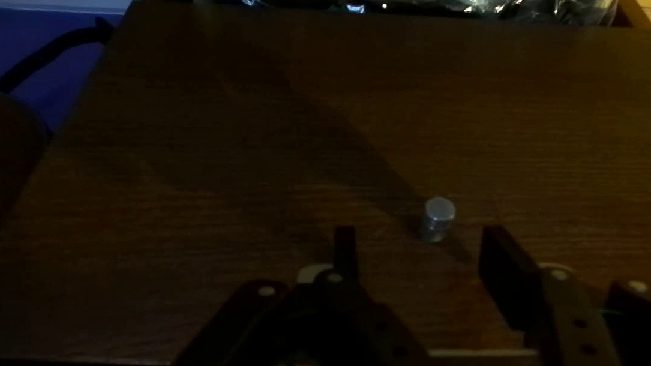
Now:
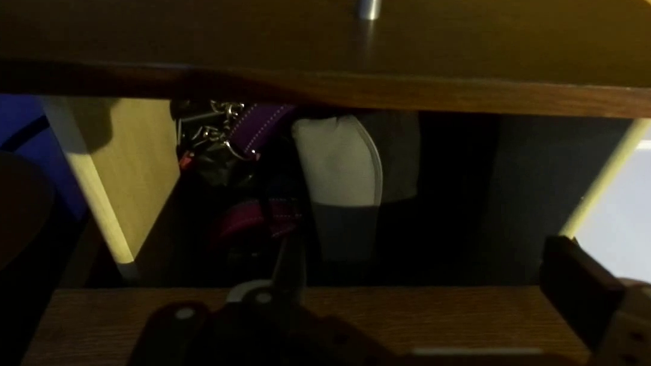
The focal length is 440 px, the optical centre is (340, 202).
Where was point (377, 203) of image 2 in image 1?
hidden
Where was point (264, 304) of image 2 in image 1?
on the gripper
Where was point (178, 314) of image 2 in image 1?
on the gripper
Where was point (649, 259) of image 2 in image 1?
out of view
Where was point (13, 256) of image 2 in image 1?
out of view
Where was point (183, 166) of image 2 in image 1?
hidden
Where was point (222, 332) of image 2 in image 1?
on the gripper
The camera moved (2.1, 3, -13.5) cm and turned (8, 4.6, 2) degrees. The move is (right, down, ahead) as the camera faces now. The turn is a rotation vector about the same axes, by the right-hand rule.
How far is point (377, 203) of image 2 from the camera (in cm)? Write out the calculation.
Same point in image 1: hidden, so can't triangulate
Estimated depth ≈ 37.5 cm
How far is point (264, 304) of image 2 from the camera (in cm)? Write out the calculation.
Same point in image 1: it moves with the camera, so can't triangulate
Estimated depth ≈ 11.2 cm
